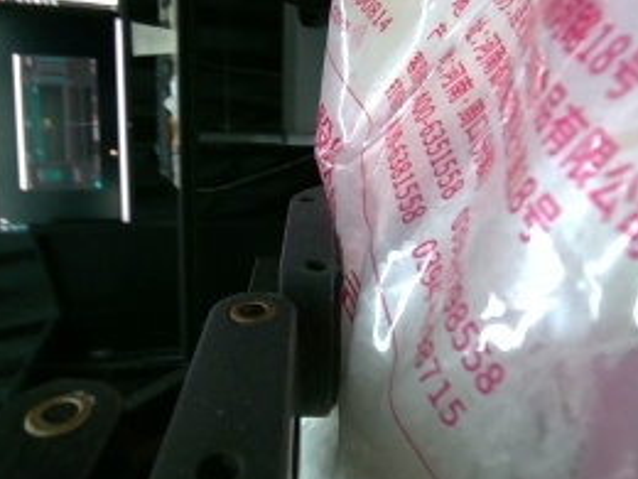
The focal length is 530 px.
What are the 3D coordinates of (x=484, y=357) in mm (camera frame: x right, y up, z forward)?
(20, -14, 63)

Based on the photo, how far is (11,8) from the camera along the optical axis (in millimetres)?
1451

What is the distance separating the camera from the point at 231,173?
5.327ft

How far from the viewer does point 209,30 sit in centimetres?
160.0

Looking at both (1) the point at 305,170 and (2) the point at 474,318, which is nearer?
(2) the point at 474,318

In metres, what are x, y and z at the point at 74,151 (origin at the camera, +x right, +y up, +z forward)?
(-0.694, 0.252, 1.546)

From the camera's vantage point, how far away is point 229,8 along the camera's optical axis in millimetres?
1602

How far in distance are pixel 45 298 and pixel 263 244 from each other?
36.53 inches

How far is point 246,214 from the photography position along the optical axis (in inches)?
66.41

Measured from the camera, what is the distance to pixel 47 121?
4.987 ft

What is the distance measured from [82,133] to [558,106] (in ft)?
5.449

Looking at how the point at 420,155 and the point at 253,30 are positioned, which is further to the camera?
the point at 253,30

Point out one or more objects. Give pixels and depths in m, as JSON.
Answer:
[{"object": "bag", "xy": [585, 244], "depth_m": 0.055}]

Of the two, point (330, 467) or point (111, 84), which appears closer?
point (330, 467)

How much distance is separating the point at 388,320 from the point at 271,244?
162.2 cm

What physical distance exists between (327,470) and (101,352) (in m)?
1.820

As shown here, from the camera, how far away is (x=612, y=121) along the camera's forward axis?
0.055m

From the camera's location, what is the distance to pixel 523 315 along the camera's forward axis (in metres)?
0.060
